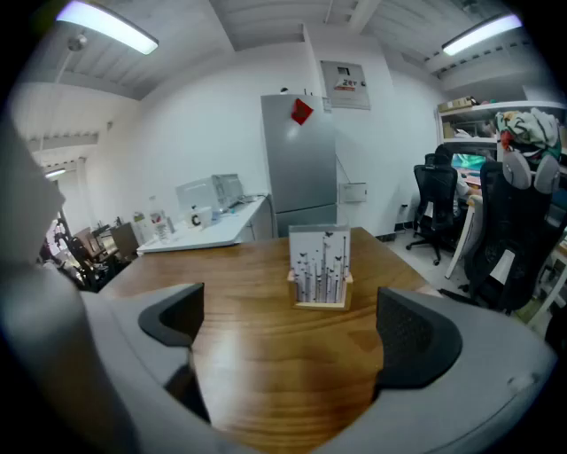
Find the card holder. Give the pixel, then the depth in cm. Format: JSON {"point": [321, 267], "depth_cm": 20}
how far the point at (x=236, y=133) from the point at (x=256, y=254)
Give it in cm. No need to be exact. Format: JSON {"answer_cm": 153}
